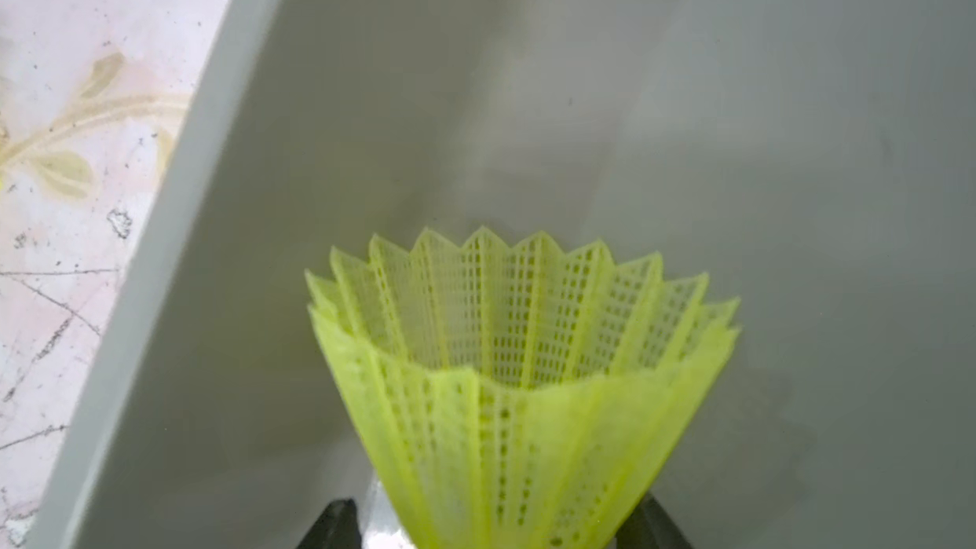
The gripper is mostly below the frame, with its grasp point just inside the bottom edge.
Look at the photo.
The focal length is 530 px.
Input: Determine the lateral and vertical displacement of the end effector required to align it with the neon-yellow shuttlecock @ (x=512, y=419) in the gripper's own frame. A rough figure will do. Use a full sentence.
Output: In the plane at right angles to the fingers, the tool must move to align with the neon-yellow shuttlecock @ (x=512, y=419) by 0cm right and 4cm up.
